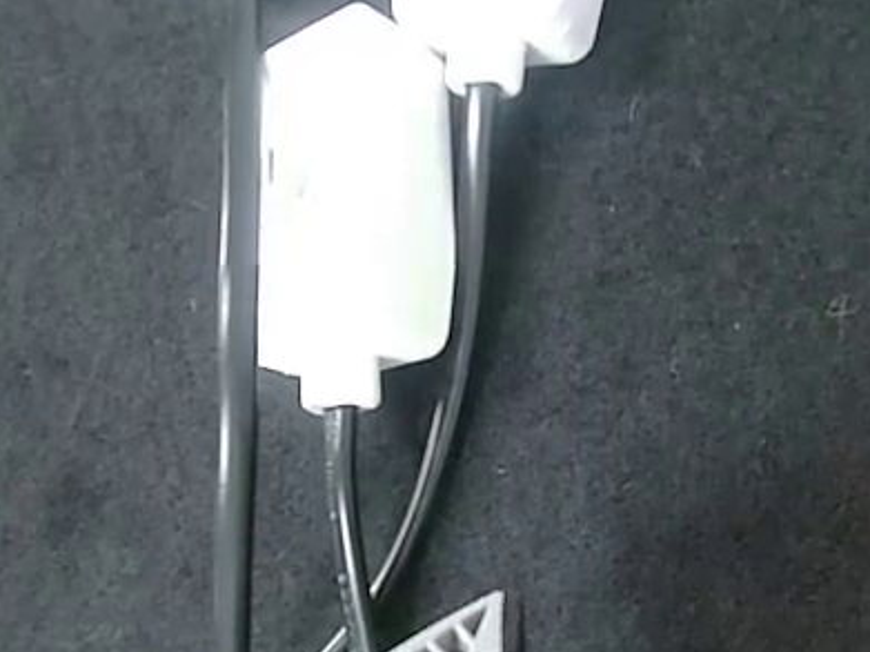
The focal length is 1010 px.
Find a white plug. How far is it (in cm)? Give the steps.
Pixel: (501, 10)
Endpoints: (399, 20), (597, 20)
Apparent size = 597 - 399 = 198 px
True size ~ 2.9 cm
Distance = focal length * true size / apparent size = 1010 * 2.9 / 198 = 14.8 cm
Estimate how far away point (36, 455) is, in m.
0.180
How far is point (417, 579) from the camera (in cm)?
15.4
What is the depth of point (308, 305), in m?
0.141
